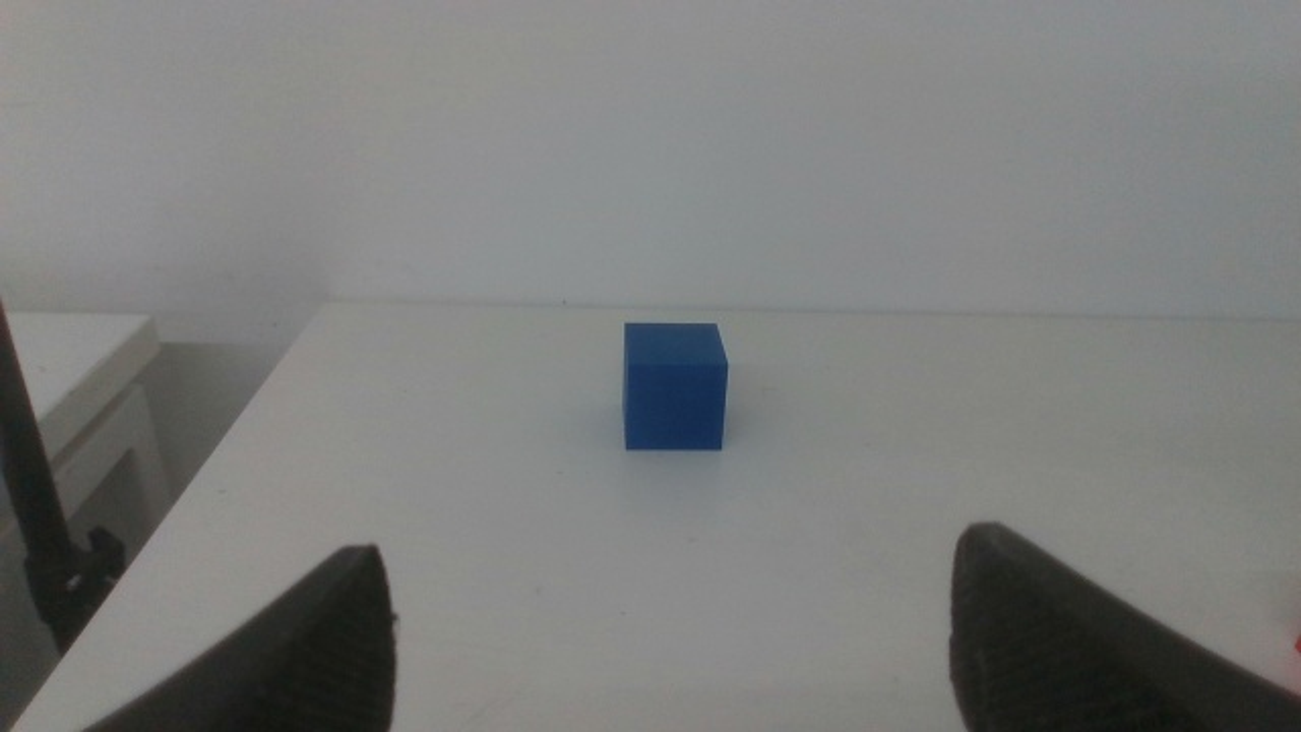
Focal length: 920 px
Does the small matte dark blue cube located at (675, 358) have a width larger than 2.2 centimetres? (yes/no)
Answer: yes
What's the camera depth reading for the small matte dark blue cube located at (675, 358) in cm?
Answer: about 47.2 centimetres
